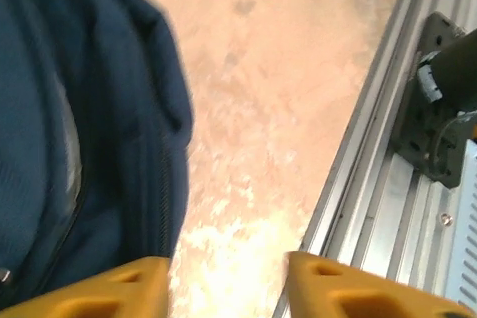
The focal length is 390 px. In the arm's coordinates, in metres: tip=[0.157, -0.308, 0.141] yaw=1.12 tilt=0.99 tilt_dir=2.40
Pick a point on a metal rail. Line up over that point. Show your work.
Metal rail: pixel (375, 192)
Spot straight below the gripper: (122, 298)
Gap right in the image ≈ 0.184 m
Gap up in the image ≈ 0.081 m
Image right, in the arm's axes = (cos(yaw), sin(yaw)) = (cos(1.12), sin(1.12)) = (0.436, 0.900)
Image up, in the arm's axes = (-sin(yaw), cos(yaw)) = (-0.900, 0.436)
Move = gap right × image right + gap up × image up = 0.184 × (0.436, 0.900) + 0.081 × (-0.900, 0.436) = (0.007, 0.201) m
New position = tip + move = (0.157, -0.308) + (0.007, 0.201) = (0.164, -0.107) m
Distance to move = √(0.007² + 0.201²) = 0.201 m
Lined up already (within 0.02 m)? 0.201 ≥ 0.02, so no
